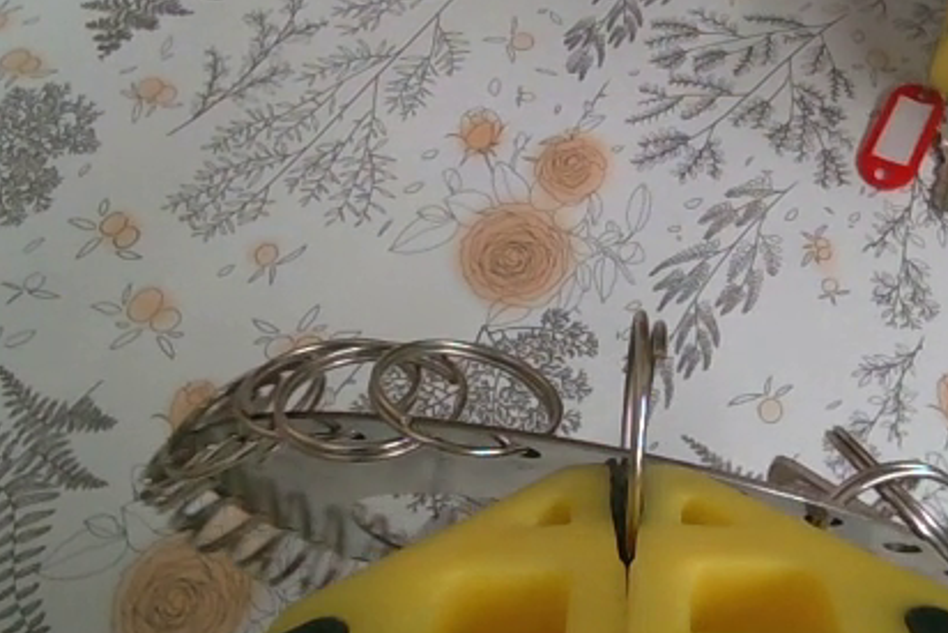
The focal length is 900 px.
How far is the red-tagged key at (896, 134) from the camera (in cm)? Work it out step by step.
Actual size ≈ 2.3 cm
Edge pixels: (872, 122), (925, 149)
Size in pixels = √((925 − 872)² + (149 − 122)²) = 59 px
Depth = focal length × actual size ÷ size in pixels = 900 × 2.3 ÷ 59 = 35.1 cm
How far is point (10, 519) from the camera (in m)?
0.272
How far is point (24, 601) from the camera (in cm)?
26.1
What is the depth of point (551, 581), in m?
0.070
